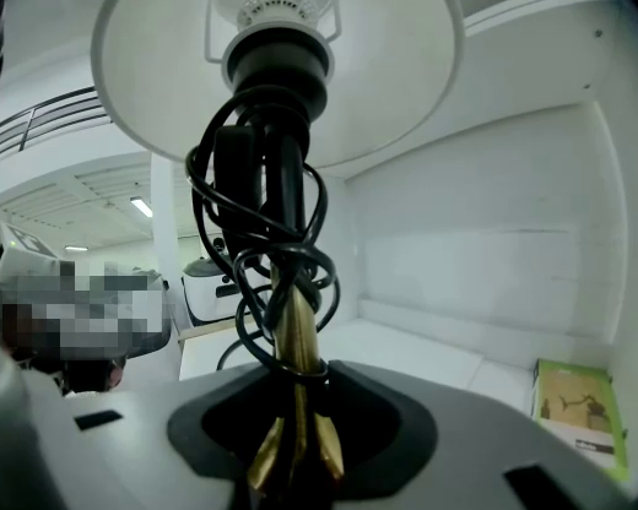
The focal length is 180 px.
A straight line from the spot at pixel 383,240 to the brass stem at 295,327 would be 516 millimeters long.
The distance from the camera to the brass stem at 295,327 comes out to 89 millimeters.
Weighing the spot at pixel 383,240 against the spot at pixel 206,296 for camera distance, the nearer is the spot at pixel 383,240.
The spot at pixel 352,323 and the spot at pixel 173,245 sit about 1806 millimeters from each other.
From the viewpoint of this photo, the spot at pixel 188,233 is 3635 millimeters away.
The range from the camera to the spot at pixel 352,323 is 585 millimeters.
